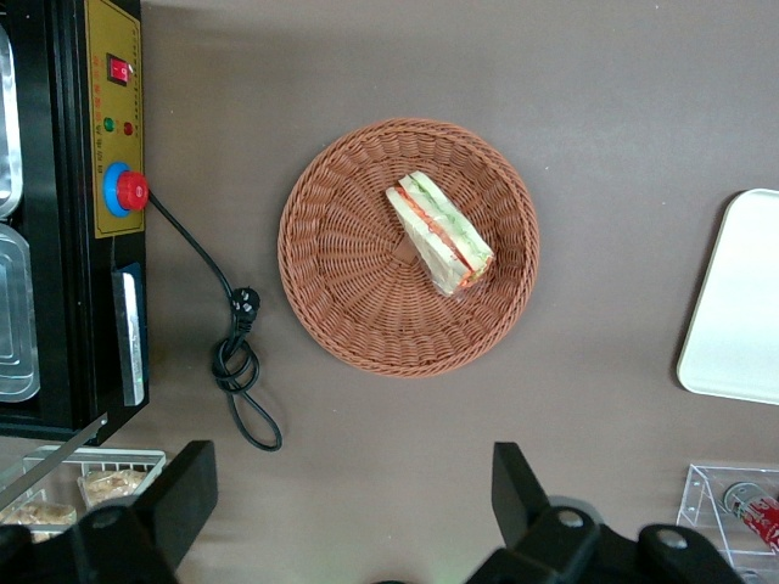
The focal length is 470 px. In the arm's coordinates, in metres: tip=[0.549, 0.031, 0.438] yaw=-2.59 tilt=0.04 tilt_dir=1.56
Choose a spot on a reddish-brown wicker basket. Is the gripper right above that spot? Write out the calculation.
Reddish-brown wicker basket: pixel (360, 292)
Spot straight below the gripper: (387, 273)
Gap right in the picture ≈ -0.033 m
Gap up in the picture ≈ -0.023 m
Picture right, in the arm's axes = (cos(yaw), sin(yaw)) = (cos(-2.59), sin(-2.59)) = (-0.852, -0.524)
Picture up, in the arm's axes = (-sin(yaw), cos(yaw)) = (0.524, -0.852)
Move = gap right × picture right + gap up × picture up = -0.033 × (-0.852, -0.524) + (-0.023) × (0.524, -0.852) = (0.016, 0.037) m
Target = tip + move = (0.549, 0.031) + (0.016, 0.037) = (0.565, 0.068) m
Distance to move = √(0.016² + 0.037²) = 0.040 m
Lined up (within 0.02 m)? 0.040 ≥ 0.02, so no
